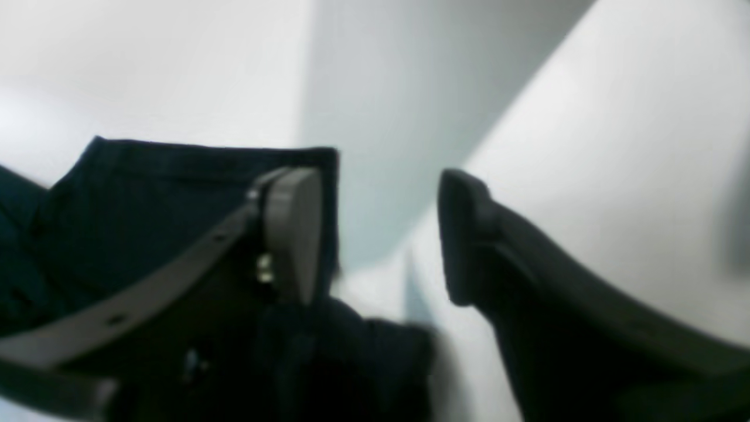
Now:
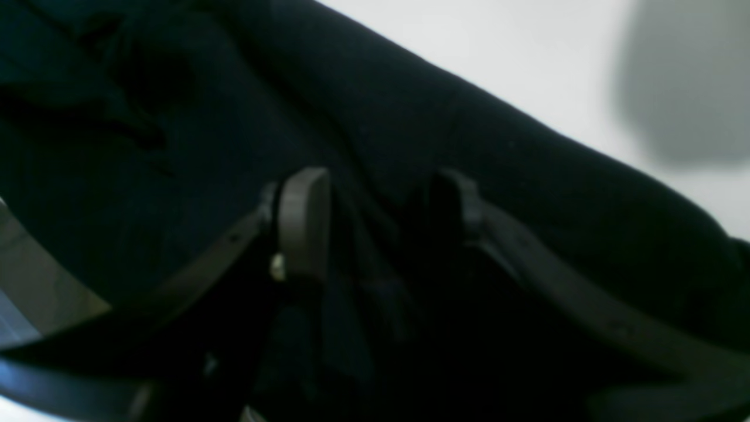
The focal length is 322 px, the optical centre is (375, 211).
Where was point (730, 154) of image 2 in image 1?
[374, 248]
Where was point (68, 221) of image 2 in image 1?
out of view
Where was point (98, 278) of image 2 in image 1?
out of view
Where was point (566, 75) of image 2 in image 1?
hidden
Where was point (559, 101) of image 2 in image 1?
hidden
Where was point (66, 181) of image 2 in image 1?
out of view
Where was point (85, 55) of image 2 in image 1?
out of view
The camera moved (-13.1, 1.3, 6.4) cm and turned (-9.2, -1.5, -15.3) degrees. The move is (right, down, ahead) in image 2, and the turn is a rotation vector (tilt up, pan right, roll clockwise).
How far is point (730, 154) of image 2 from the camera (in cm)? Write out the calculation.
Match in image 1: (374, 248)
Lens distortion: too large to triangulate
Depth ≈ 11.8 cm
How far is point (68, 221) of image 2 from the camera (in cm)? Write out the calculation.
Match in image 1: out of view, so can't triangulate
Depth ≈ 17.8 cm
